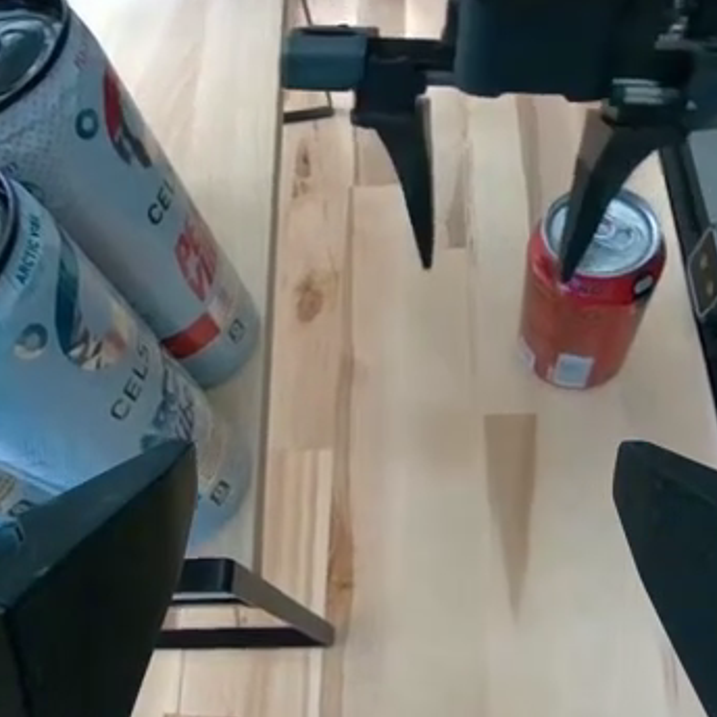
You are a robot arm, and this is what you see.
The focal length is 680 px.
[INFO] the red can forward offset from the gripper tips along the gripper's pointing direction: 21.9 centimetres
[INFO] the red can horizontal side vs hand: right
